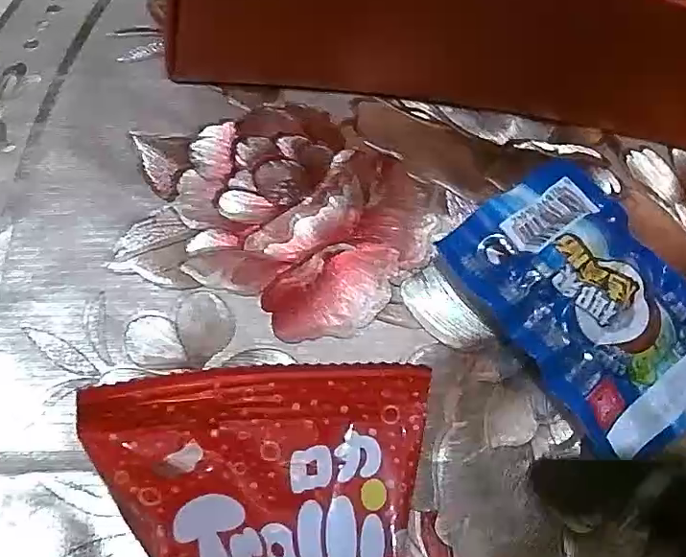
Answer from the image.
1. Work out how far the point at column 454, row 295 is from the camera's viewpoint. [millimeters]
around 204 mm
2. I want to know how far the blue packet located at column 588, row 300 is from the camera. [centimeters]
around 19.5 cm
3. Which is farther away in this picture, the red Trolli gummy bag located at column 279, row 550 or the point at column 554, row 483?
the point at column 554, row 483
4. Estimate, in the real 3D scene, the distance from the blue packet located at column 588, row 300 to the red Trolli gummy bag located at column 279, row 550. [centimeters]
around 11.4 cm
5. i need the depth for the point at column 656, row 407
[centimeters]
around 18.6 cm
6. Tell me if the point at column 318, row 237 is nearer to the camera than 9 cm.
no
